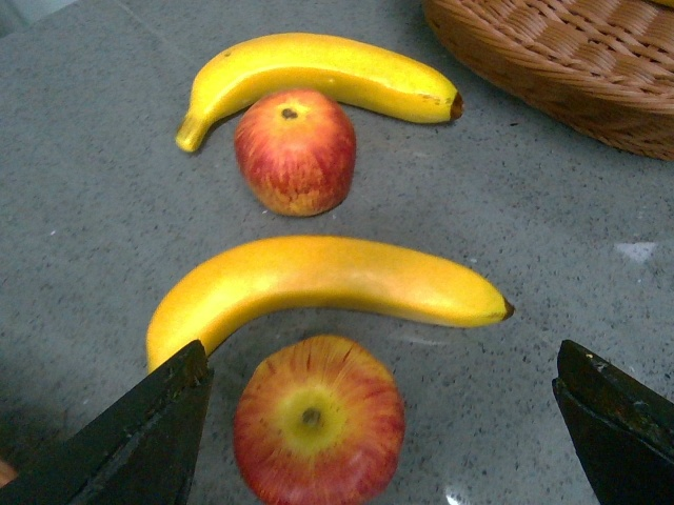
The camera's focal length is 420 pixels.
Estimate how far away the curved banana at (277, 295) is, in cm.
21.4
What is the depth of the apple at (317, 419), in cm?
16.2
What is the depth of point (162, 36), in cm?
34.7
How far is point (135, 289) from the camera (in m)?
0.247
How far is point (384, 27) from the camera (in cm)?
34.6
